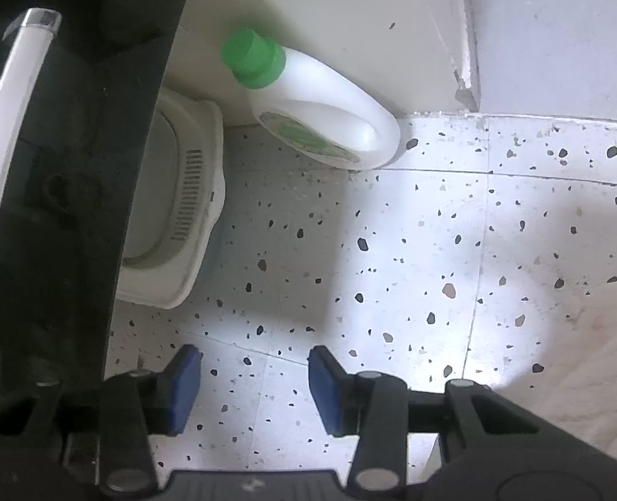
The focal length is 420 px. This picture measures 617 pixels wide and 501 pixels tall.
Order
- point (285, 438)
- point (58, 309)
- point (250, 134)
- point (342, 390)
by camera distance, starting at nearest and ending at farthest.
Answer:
point (342, 390) < point (58, 309) < point (285, 438) < point (250, 134)

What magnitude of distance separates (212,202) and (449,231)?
0.329m

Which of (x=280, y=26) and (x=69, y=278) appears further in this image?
(x=280, y=26)

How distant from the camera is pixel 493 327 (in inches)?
19.47

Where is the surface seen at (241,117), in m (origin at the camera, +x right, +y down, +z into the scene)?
(-0.111, -0.229, 0.699)

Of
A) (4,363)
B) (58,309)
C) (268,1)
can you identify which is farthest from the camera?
(268,1)

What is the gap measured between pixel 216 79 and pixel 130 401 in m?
0.578

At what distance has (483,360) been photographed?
493 mm

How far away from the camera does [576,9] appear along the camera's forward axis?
1.578ft

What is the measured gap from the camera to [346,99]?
45.7cm

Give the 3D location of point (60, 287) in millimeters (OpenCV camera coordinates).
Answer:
(-150, 23, 225)

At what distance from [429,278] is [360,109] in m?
0.233

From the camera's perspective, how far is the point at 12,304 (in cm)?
19.8

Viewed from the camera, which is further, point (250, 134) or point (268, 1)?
point (250, 134)

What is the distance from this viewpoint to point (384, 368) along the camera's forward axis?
1.811ft

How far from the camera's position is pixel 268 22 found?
420 millimetres

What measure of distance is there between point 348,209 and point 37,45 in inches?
19.57

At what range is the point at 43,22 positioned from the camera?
0.529ft

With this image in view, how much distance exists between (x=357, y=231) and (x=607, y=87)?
435 mm

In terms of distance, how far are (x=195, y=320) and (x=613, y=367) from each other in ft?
2.143

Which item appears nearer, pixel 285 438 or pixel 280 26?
pixel 280 26

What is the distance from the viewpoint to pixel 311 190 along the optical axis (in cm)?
65.3

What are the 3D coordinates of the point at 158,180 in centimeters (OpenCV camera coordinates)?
(-21.8, -10.3, 58.7)
